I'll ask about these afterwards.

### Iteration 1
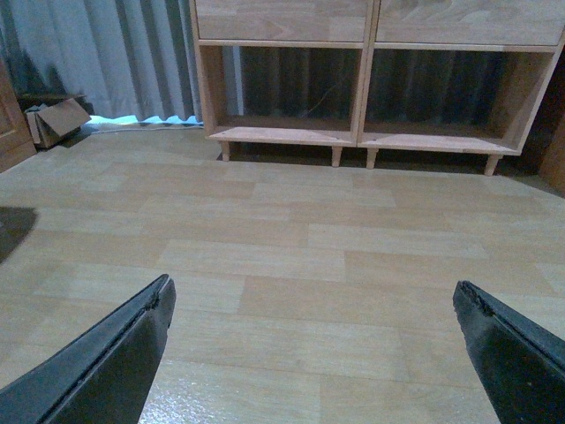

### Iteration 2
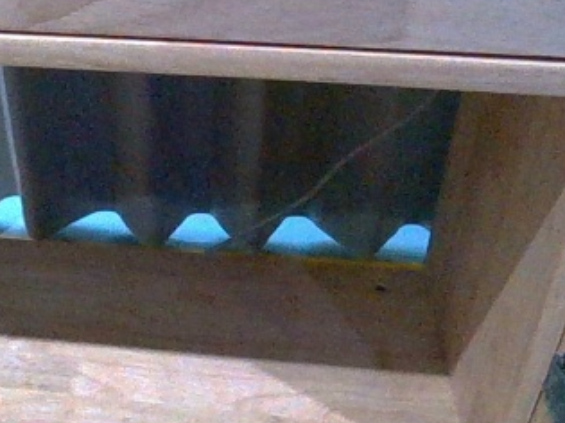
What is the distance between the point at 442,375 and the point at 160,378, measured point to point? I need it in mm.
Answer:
256 mm
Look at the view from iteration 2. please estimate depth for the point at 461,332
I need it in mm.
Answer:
631 mm
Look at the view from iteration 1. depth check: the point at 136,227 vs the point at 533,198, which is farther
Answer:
The point at 533,198
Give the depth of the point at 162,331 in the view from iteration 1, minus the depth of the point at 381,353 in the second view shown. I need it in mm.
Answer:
-593 mm
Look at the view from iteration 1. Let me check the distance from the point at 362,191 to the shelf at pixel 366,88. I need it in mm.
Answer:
376 mm
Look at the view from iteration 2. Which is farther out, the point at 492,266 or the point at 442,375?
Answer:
The point at 442,375
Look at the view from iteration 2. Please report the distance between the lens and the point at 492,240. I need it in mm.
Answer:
562 mm
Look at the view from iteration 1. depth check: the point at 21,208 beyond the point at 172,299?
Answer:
Yep
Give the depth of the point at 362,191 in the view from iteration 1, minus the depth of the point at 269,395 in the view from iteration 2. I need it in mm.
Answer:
610 mm
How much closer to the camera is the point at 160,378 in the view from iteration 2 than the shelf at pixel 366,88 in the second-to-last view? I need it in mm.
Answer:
632 mm
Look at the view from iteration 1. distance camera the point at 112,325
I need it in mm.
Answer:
78 mm
